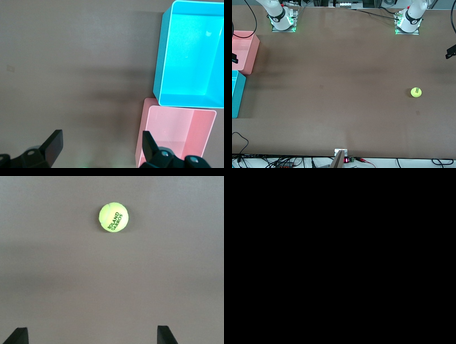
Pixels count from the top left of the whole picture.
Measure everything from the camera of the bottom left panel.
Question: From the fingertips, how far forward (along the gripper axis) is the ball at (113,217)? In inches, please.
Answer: About 12.9 inches, forward only.

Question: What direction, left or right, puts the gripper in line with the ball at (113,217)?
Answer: Going by the photo, right.

